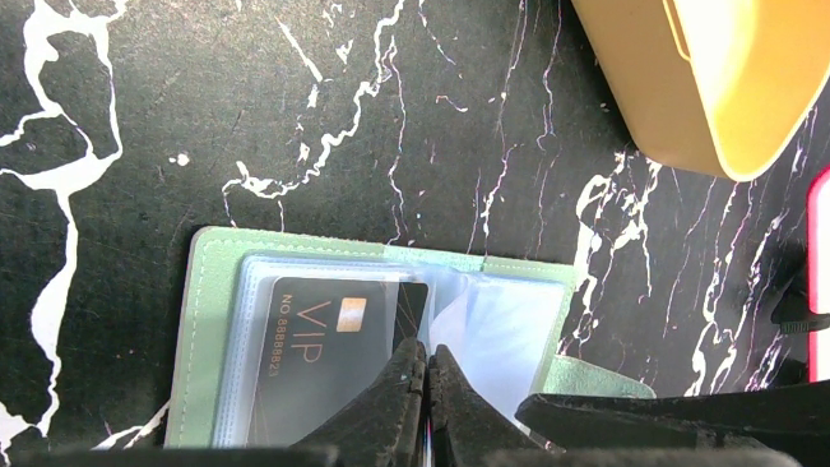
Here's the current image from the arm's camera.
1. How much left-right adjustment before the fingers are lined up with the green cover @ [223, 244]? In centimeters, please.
5.4 left
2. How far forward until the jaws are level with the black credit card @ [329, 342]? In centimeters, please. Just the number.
1.6
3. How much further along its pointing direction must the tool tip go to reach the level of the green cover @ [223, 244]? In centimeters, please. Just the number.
2.0
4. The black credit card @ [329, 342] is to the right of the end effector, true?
No
